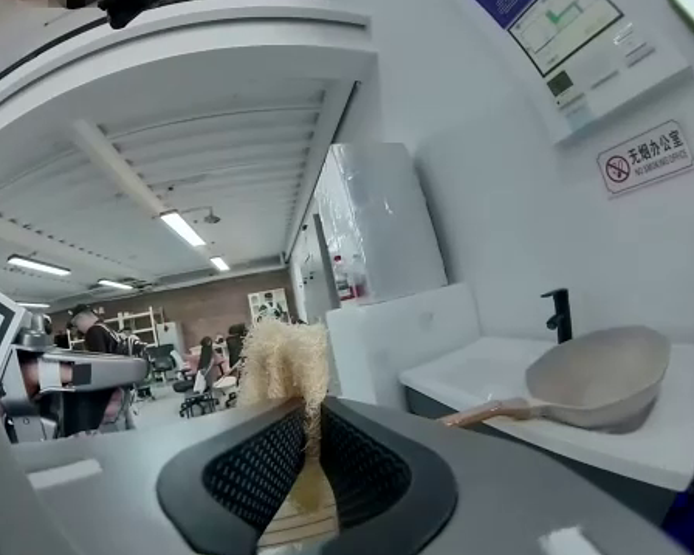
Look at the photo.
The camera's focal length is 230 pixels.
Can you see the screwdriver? No
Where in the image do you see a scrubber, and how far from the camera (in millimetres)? (284, 360), 109 mm
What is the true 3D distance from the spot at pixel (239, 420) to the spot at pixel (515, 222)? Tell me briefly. Between the spot at pixel (239, 420) and the spot at pixel (515, 222), the distance is 898 mm.
